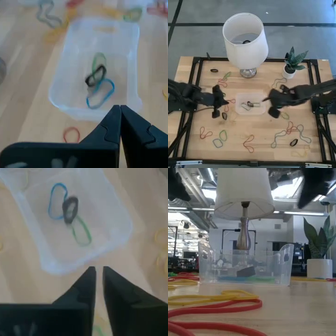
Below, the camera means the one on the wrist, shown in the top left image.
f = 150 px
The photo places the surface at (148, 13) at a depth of 43.5 centimetres.
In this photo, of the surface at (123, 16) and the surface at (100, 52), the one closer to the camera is the surface at (100, 52).
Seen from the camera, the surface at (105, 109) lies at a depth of 29.8 centimetres.
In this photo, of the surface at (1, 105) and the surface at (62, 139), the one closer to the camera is the surface at (62, 139).
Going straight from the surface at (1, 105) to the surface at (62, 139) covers 14.9 centimetres.
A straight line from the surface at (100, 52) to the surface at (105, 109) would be 14.8 centimetres long.
